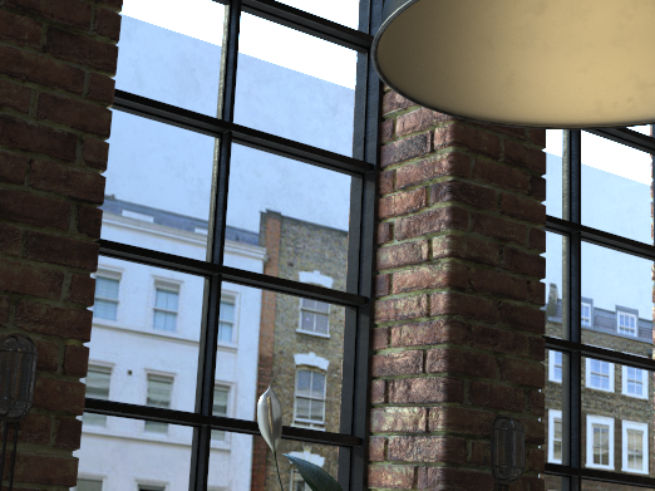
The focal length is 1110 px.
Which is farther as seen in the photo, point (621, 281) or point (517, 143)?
point (621, 281)

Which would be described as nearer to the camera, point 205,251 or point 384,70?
point 384,70

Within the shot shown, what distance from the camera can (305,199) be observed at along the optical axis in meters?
2.75

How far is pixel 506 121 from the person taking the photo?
5.34 feet

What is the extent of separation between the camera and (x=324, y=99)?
112 inches

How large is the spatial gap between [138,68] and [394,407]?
0.99m

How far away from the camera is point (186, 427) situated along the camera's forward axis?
7.96 ft

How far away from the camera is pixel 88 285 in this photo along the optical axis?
199 cm

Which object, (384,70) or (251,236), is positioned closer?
(384,70)

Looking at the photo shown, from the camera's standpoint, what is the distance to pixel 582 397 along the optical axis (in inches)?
129

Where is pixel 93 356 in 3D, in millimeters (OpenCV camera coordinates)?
(-490, 235, 2302)

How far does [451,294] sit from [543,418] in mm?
740

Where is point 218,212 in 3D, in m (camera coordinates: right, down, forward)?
(-0.25, -0.08, 2.56)

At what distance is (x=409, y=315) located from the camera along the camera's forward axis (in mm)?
2677

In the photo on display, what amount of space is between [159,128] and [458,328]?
0.81m

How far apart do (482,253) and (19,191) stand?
3.86 ft

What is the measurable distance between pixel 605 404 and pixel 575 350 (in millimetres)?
198

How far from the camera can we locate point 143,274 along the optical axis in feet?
7.92

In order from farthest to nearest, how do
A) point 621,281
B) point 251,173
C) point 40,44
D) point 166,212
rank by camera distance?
point 621,281, point 251,173, point 166,212, point 40,44

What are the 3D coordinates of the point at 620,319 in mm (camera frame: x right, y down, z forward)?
(835, 217, 3449)

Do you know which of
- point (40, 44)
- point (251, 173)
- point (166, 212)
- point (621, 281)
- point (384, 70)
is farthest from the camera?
point (621, 281)

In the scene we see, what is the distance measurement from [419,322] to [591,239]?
945 millimetres

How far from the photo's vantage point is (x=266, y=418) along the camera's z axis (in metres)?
2.29
